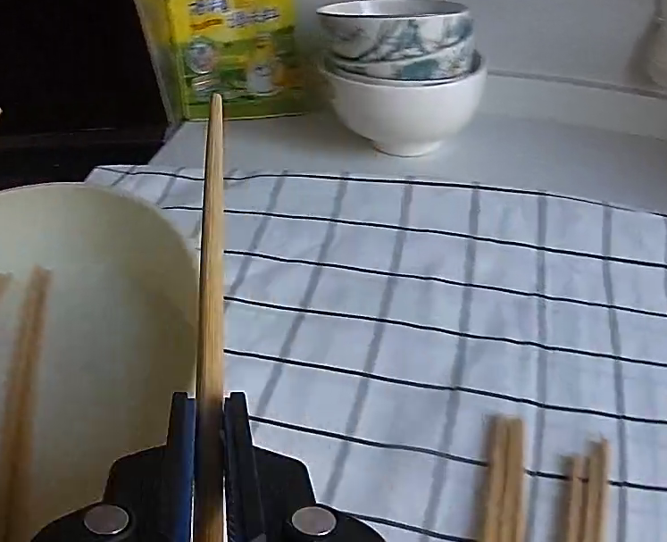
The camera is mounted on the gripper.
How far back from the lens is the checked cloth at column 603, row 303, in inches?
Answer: 12.3 inches
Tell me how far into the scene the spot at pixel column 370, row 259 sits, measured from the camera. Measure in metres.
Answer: 0.350 metres
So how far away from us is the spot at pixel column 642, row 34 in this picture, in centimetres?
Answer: 41.8 centimetres
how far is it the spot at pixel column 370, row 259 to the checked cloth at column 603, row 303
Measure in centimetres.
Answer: 15.3 centimetres
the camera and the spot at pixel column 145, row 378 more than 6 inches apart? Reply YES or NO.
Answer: YES
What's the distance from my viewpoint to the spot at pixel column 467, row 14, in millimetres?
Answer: 373 millimetres
